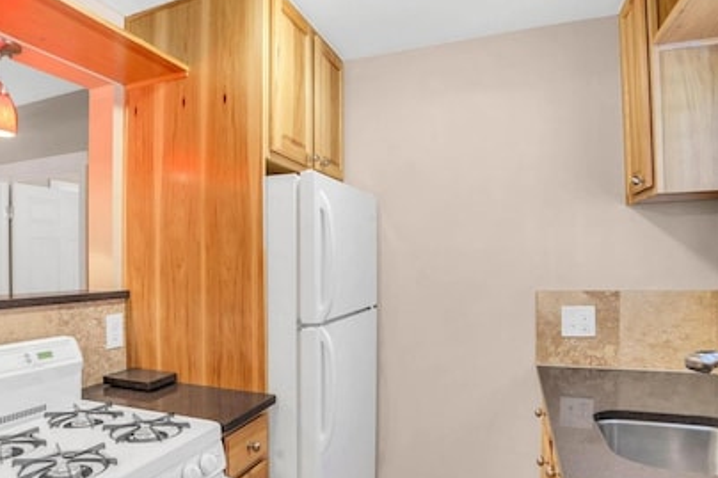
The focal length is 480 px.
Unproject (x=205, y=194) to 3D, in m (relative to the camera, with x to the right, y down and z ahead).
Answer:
(-0.60, -0.17, 1.77)

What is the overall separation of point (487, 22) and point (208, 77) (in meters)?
1.29

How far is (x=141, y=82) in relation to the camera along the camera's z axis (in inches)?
74.6

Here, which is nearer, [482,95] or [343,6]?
[343,6]

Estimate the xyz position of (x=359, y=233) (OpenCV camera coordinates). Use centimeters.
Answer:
(-1, -2, 212)

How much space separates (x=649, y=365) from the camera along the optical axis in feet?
7.00

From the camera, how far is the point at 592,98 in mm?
2248

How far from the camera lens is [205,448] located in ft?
4.25

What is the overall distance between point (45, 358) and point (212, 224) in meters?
0.71

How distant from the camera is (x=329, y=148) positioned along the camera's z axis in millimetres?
2320

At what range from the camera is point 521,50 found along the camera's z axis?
7.61 feet

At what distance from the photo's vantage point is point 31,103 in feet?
7.98

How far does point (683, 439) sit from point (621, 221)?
0.95m

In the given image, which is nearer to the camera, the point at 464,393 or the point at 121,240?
the point at 121,240

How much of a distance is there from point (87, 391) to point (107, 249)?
0.58 meters

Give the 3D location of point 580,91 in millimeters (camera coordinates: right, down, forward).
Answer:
(969, -661, 2261)

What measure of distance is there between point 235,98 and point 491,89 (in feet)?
4.14

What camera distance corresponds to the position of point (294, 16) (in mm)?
1925

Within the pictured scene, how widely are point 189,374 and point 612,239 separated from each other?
188 centimetres

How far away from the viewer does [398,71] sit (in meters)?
2.46
